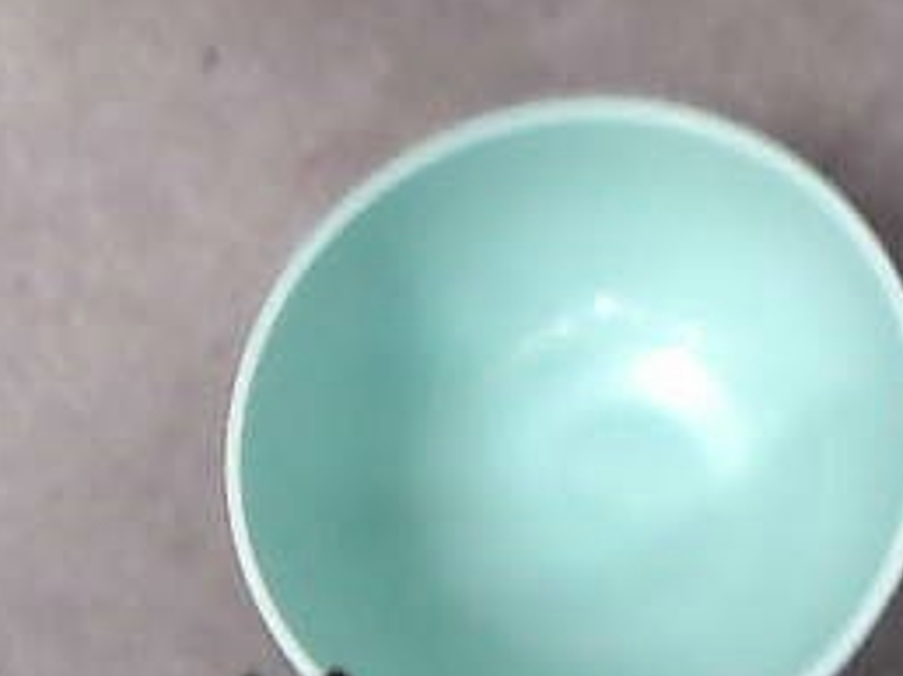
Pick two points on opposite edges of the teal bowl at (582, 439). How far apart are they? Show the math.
Physical size: about 12.0 cm
Edge pixels: (308, 242), (862, 640)
Size in the image = sqrt((862 - 308)^2 + (640 - 242)^2) = 682 px
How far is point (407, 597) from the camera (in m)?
0.31
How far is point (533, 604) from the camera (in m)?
0.31
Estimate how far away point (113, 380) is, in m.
0.37
